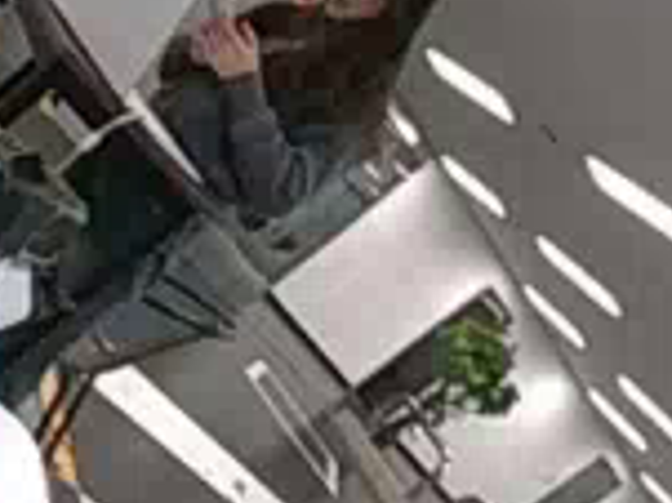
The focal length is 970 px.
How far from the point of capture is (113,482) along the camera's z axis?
124.32 inches

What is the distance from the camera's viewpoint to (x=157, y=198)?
1.626 meters

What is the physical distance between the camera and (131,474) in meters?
3.375

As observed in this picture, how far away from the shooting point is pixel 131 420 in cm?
379.0
